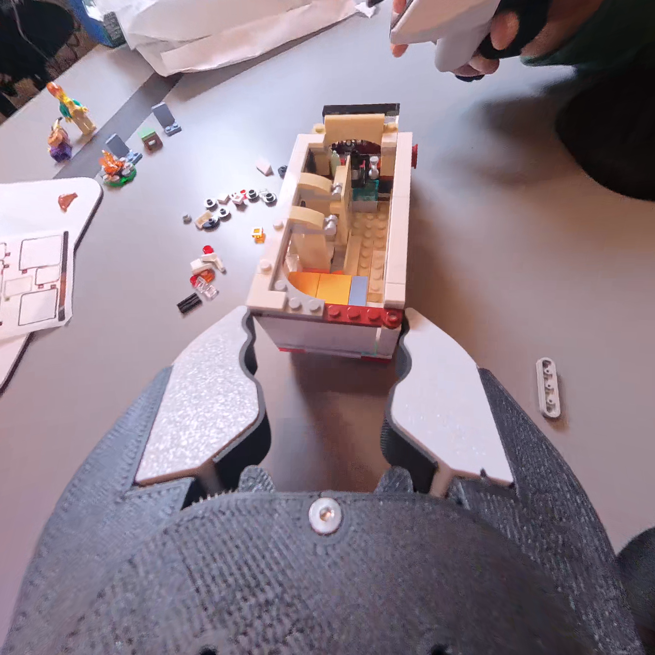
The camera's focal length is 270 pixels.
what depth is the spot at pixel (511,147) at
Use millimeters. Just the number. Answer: 231
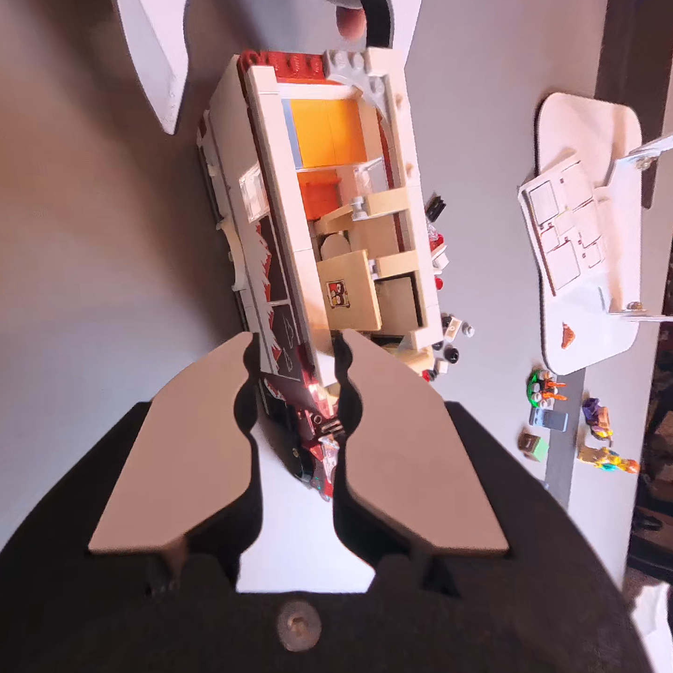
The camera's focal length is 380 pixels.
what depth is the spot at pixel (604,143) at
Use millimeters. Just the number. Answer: 373
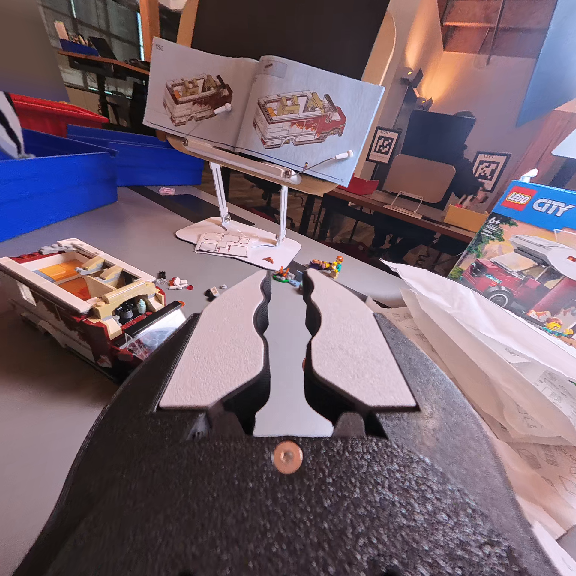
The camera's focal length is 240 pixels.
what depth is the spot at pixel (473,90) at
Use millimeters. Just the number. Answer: 4055
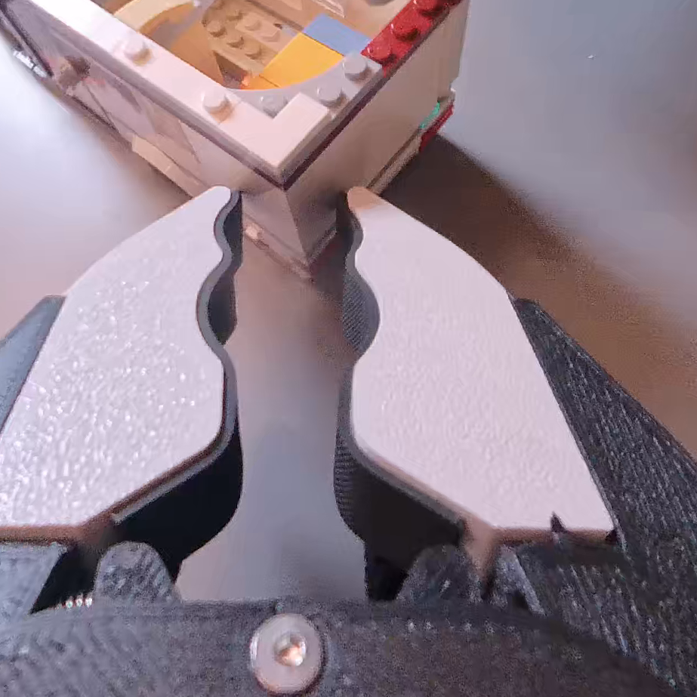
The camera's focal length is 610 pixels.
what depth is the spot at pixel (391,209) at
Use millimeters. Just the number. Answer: 116
